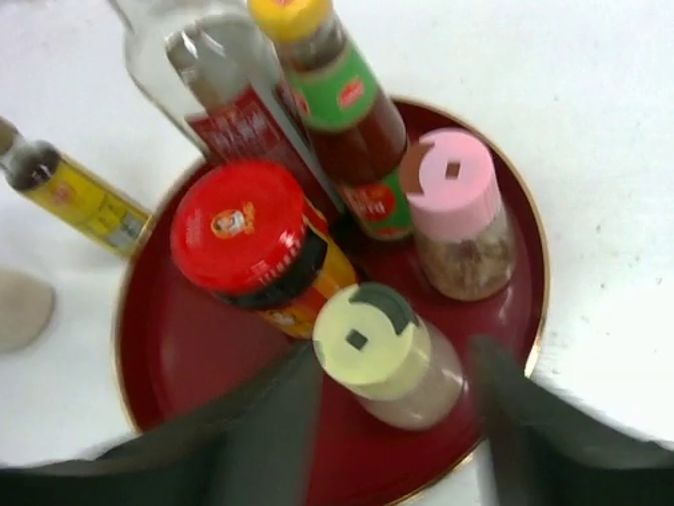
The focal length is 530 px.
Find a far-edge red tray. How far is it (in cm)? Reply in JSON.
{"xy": [184, 346], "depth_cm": 37.7}
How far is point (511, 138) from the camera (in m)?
0.385
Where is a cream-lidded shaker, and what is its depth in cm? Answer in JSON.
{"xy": [18, 302], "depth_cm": 39.0}
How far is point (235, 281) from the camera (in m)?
0.227
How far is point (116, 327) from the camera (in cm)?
36.6
